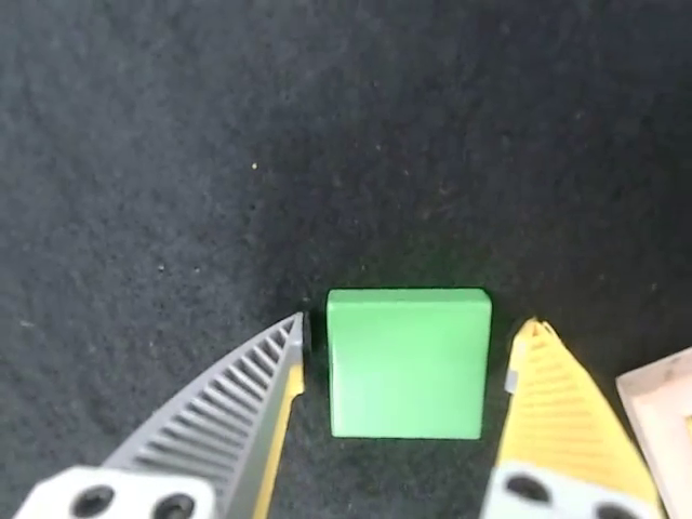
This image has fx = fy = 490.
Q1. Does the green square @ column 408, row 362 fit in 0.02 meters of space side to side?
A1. no

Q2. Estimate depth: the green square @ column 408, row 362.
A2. approx. 11 centimeters

